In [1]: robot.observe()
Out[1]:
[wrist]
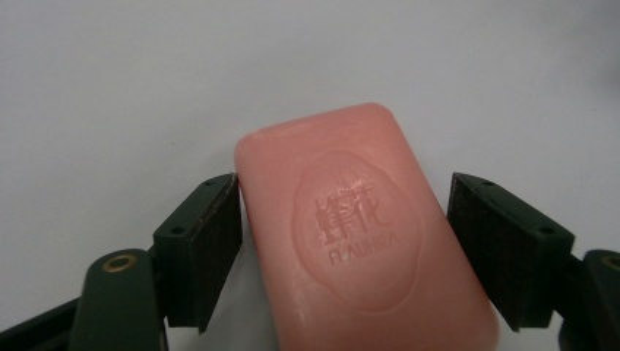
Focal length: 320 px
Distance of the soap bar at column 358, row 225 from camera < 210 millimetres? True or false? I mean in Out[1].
true
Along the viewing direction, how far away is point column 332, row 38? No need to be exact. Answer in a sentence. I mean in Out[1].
The camera is separated from point column 332, row 38 by 151 millimetres.
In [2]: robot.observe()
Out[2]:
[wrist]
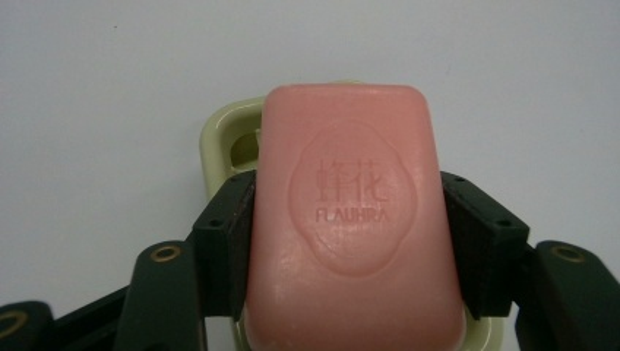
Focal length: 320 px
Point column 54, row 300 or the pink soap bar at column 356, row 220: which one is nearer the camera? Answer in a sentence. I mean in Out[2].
Measured from the camera, the closer of point column 54, row 300 and the pink soap bar at column 356, row 220 is the pink soap bar at column 356, row 220.
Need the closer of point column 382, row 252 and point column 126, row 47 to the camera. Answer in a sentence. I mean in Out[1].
Comparing point column 382, row 252 and point column 126, row 47, the smaller distance from the camera belongs to point column 382, row 252.
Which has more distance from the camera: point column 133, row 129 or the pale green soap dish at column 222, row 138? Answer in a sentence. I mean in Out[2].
In terms of distance to the camera, between the pale green soap dish at column 222, row 138 and point column 133, row 129 the larger belongs to point column 133, row 129.
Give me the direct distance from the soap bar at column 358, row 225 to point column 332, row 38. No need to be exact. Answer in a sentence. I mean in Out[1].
As the crow flies, the soap bar at column 358, row 225 to point column 332, row 38 is 103 millimetres.
